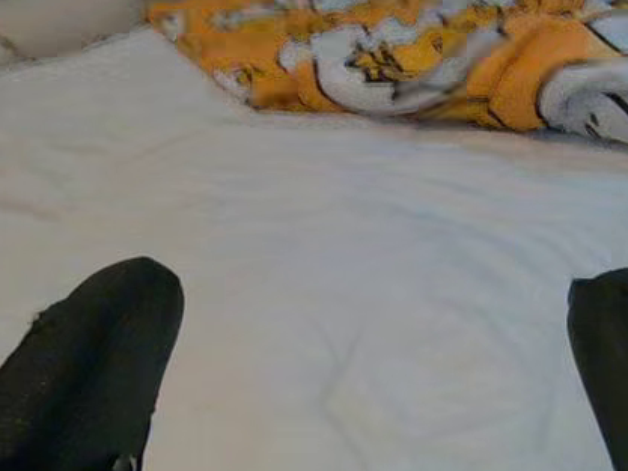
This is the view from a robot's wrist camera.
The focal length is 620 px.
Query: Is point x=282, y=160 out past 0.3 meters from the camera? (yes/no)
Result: yes
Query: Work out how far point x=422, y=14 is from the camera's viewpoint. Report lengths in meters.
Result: 0.91 meters
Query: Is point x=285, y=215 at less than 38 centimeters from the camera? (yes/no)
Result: no
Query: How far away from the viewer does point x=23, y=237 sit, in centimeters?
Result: 58 centimeters
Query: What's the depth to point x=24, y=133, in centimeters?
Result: 80 centimeters
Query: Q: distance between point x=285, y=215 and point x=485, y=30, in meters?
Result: 0.28 meters
